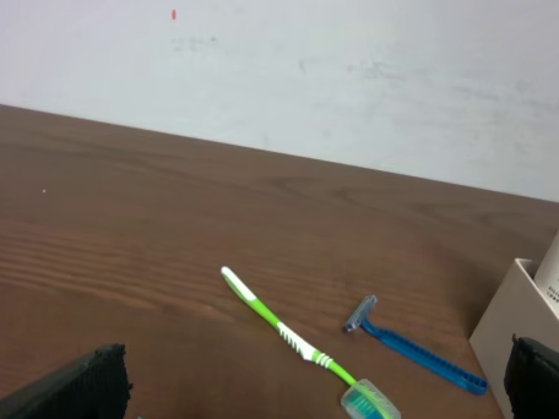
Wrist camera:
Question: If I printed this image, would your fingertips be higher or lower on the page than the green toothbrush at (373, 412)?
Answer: In the image, the fingertips appear higher than the green toothbrush at (373, 412).

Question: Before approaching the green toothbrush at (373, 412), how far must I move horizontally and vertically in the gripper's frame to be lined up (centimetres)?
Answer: Move the gripper 4.2 cm to the right and 15.3 cm down.

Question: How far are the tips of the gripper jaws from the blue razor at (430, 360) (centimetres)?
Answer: 24.8 cm from the fingertips.

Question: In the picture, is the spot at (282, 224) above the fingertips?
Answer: Yes.

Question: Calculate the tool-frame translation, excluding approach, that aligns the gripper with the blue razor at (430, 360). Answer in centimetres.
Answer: To line the gripper up with the blue razor at (430, 360) in its own frame, it should move 9.5 cm to the right and 16.3 cm down.

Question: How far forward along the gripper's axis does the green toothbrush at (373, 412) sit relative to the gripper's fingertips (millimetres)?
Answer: 106 mm along the approach axis.

